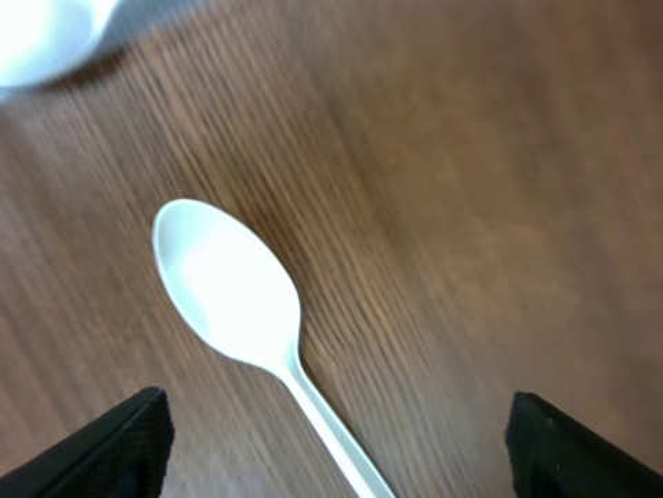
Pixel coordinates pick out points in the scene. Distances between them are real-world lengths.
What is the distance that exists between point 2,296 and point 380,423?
0.466 ft

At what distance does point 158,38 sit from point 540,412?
0.493 feet

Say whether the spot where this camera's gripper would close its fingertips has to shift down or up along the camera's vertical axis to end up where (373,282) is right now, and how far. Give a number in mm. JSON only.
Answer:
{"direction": "up", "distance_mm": 23}

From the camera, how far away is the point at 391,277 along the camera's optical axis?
15.7cm

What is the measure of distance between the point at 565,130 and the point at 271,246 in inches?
4.24

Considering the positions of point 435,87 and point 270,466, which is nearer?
point 435,87

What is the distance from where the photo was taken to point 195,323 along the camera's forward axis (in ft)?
0.51

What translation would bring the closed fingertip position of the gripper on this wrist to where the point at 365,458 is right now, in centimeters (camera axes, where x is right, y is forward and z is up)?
(1.1, 7.2, -4.4)

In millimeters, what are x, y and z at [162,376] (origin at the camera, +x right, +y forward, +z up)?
(-61, 162, -46)

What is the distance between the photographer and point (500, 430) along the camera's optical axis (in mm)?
166

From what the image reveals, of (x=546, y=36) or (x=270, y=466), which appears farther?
(x=270, y=466)

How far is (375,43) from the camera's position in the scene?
0.477 feet

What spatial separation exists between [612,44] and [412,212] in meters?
0.09

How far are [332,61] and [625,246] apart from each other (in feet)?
0.40

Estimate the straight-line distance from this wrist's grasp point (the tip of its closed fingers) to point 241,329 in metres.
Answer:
0.07

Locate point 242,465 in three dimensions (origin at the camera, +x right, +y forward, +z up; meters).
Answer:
(-0.033, 0.168, -0.081)

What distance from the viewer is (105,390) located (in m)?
0.16

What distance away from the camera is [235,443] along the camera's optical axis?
0.17m

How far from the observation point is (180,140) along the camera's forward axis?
0.491ft

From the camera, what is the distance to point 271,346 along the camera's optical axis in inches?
6.09

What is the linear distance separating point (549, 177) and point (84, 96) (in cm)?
15.8

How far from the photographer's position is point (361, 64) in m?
0.15

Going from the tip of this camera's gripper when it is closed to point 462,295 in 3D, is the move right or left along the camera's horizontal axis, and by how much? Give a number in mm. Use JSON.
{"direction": "right", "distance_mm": 45}

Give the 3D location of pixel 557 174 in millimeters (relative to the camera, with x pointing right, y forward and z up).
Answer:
(78, 152, 25)
